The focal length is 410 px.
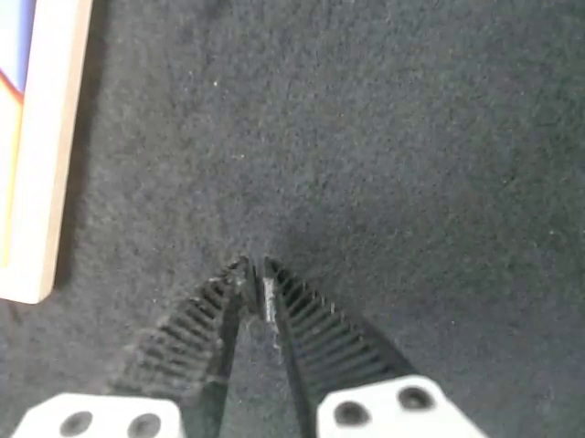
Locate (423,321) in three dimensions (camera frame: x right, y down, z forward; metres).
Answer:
(0.046, 0.037, 0.140)

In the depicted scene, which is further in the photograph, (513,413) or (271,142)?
(513,413)

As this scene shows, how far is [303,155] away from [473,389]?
102mm

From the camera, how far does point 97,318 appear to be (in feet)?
0.452

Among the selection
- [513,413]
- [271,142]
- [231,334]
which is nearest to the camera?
[231,334]

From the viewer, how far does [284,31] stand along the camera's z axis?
11.8 cm

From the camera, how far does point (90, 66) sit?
0.120m

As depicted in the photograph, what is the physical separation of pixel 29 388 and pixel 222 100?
119mm

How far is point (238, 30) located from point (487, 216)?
0.311 ft

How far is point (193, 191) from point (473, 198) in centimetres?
8.8

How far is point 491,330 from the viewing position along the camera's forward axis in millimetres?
141

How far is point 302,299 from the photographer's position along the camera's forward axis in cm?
10.7

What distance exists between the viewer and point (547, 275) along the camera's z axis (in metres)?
0.137

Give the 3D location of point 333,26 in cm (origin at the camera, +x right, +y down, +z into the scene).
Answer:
(1.3, -5.2, 11.8)

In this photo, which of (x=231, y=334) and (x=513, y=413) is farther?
(x=513, y=413)

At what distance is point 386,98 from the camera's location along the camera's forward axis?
123mm

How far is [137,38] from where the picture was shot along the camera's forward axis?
118mm

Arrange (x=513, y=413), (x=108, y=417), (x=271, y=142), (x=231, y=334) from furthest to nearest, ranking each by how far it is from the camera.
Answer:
(x=513, y=413), (x=271, y=142), (x=231, y=334), (x=108, y=417)

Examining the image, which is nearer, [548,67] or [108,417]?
[108,417]

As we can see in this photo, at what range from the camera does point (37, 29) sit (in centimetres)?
11.1

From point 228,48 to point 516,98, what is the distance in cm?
8.6

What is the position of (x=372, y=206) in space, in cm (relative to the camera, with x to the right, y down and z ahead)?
(2.7, -0.2, 13.1)

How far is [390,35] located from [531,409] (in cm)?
13.8
